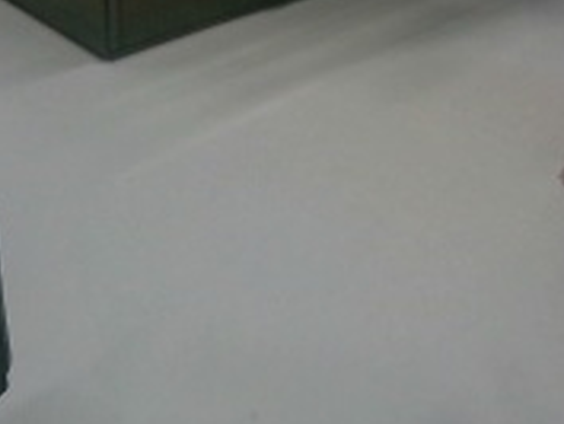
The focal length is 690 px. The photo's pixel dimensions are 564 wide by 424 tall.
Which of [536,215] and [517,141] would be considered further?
[517,141]

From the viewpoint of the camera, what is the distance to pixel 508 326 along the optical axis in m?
0.203

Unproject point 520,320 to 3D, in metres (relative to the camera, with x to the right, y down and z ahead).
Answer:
(0.071, 0.032, 0.206)

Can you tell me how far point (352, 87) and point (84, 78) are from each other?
11.5 cm

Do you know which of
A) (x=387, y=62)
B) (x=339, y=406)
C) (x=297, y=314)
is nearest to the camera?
(x=339, y=406)

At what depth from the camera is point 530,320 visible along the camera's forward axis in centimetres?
20.7

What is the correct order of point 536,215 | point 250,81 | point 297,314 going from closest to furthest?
1. point 297,314
2. point 536,215
3. point 250,81

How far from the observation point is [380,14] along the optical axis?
1.233 ft

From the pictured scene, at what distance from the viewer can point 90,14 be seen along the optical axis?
0.292 m

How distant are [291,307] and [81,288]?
0.196 ft

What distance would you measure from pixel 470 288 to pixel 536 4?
0.268 metres

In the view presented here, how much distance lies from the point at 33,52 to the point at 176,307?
0.160 meters

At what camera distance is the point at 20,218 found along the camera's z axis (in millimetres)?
215

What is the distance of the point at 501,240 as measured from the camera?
23.5 centimetres

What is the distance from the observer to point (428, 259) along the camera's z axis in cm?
22.3

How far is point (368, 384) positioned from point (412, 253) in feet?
0.187

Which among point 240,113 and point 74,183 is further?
point 240,113

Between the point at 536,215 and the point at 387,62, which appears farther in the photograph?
the point at 387,62

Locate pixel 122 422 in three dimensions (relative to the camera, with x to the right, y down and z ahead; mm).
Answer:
(-38, 50, 163)

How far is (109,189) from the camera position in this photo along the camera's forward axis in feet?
0.758

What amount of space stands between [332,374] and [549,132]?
17.2 centimetres

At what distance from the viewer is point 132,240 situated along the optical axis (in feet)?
0.699

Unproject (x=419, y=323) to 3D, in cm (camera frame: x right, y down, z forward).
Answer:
(3.9, 3.2, 20.0)
